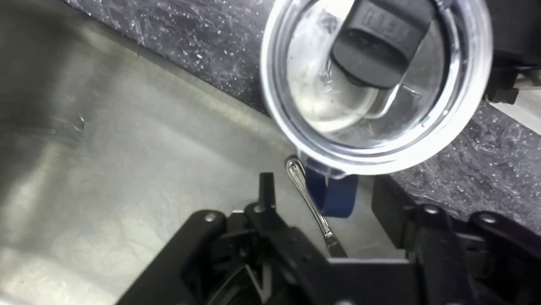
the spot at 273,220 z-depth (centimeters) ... 11.6
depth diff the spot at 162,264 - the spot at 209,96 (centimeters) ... -26.8
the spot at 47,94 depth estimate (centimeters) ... 35.4
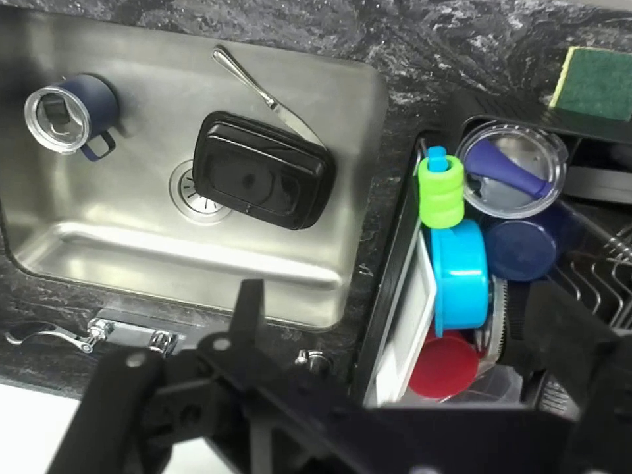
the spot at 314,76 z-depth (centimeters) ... 68.8
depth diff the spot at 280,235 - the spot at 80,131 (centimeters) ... 15.3
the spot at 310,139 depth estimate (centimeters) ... 73.3
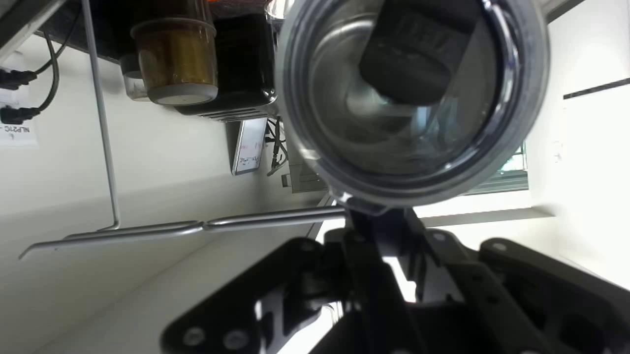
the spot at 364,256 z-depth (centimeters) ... 11.0
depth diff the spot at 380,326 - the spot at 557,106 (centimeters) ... -354.3
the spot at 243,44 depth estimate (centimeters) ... 76.8
